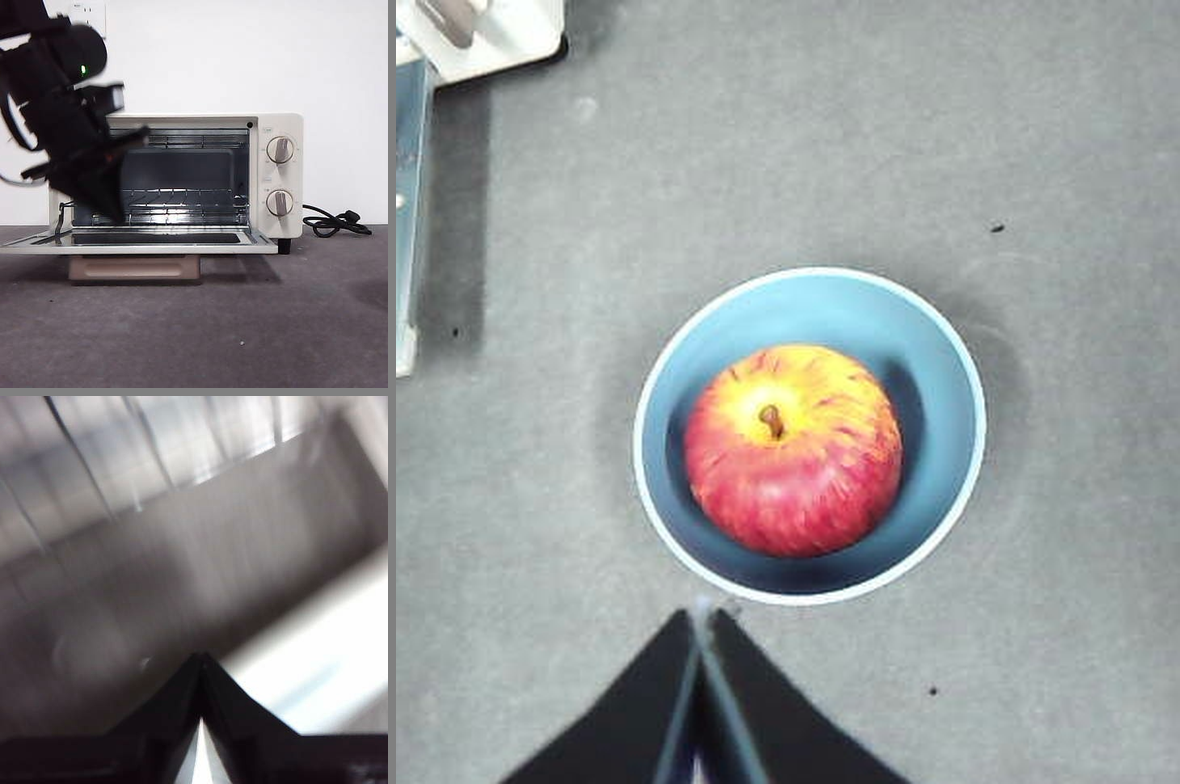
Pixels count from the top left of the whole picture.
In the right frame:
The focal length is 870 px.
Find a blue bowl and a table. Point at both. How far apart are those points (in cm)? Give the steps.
Blue bowl: at (814, 307), depth ≈ 32.6 cm
Table: at (1037, 194), depth ≈ 35.9 cm
Gap across the image ≈ 10.8 cm
Depth gap = 35.9 − 32.6 = 3.3 cm
Straight-line distance = √(gap across the image² + depth gap²) = √(10.8² + 3.3²) = 11.3 cm
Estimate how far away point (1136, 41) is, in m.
0.366
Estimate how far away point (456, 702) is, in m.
0.364
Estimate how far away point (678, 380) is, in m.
0.324
